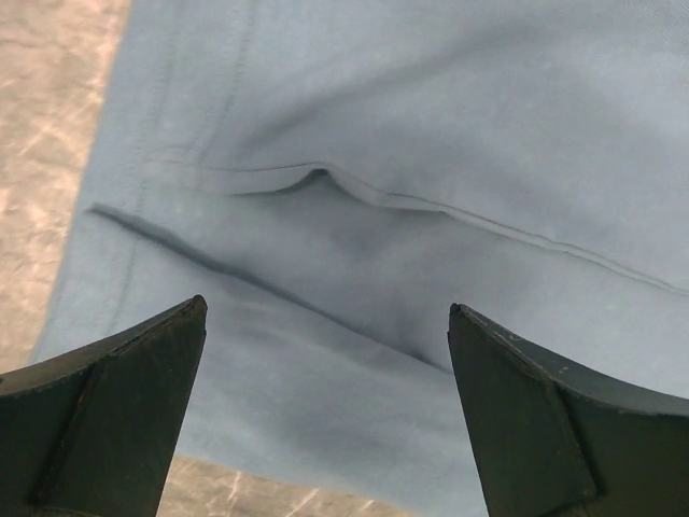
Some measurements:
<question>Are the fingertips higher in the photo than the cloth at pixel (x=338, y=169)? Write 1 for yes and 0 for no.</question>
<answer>0</answer>
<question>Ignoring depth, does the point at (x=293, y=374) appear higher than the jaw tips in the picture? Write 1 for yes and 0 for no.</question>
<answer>0</answer>
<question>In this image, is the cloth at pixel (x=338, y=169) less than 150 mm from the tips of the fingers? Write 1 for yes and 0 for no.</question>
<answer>1</answer>
